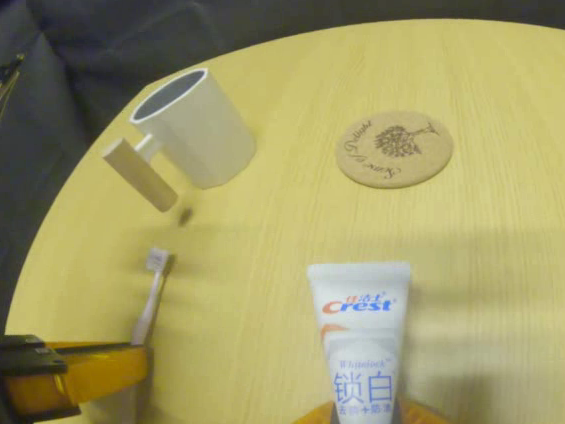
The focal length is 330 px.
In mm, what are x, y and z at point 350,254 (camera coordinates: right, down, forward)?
(42, 29, 198)

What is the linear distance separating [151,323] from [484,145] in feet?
0.973

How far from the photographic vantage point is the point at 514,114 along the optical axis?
8.85 inches

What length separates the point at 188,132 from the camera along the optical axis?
0.246m

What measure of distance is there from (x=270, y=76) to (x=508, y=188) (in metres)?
0.357

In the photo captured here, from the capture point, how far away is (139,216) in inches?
12.77

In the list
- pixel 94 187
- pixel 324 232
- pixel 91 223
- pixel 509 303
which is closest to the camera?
pixel 509 303

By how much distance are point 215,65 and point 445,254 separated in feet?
1.896

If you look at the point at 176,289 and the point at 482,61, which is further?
the point at 482,61

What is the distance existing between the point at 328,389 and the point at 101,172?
47.7cm

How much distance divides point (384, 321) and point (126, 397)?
207mm

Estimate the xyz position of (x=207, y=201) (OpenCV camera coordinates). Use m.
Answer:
(-0.066, -0.013, 0.289)

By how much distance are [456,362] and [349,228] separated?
0.115m

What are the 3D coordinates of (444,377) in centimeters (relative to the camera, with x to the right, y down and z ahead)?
(7.9, 9.1, 12.9)

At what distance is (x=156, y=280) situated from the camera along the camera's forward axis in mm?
250

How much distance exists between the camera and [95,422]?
19.8cm

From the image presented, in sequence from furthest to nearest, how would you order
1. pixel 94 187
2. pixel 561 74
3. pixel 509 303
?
1. pixel 94 187
2. pixel 561 74
3. pixel 509 303

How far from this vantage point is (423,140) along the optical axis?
23.9 cm

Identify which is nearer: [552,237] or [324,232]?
[552,237]

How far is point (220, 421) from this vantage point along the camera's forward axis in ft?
0.529

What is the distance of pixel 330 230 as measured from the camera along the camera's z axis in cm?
21.6

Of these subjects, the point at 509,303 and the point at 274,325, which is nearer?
the point at 509,303

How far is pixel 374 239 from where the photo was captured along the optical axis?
0.198 meters
